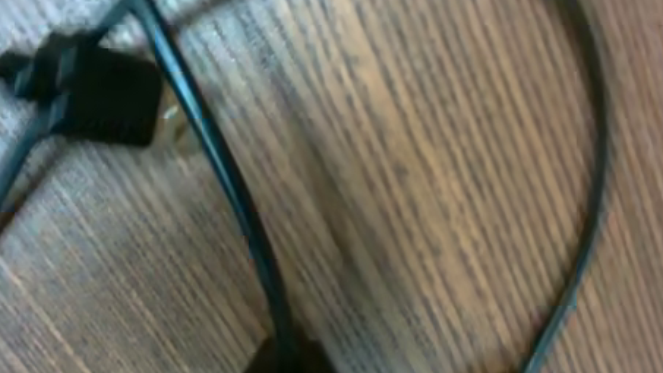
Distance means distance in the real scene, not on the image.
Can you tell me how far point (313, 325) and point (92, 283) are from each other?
0.046 m

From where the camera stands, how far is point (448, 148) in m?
0.101

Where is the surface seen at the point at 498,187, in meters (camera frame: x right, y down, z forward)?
(0.036, 0.000, 0.105)

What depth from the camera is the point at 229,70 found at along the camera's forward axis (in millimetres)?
90

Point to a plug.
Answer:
(98, 84)

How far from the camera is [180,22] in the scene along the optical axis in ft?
0.283

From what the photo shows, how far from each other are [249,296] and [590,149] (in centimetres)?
8.1

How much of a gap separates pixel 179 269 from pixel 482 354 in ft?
0.232

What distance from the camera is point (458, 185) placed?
0.338 ft

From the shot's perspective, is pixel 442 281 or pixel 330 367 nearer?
pixel 330 367

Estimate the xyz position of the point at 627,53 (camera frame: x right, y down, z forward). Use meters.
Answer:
(0.064, -0.029, 0.107)

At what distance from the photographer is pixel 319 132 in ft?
0.312

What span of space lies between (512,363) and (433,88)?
2.60 inches

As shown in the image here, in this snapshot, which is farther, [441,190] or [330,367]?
[441,190]

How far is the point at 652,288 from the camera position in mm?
118

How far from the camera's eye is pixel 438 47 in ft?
0.321

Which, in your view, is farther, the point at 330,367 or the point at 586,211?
the point at 586,211

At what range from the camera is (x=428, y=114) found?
10.0 cm
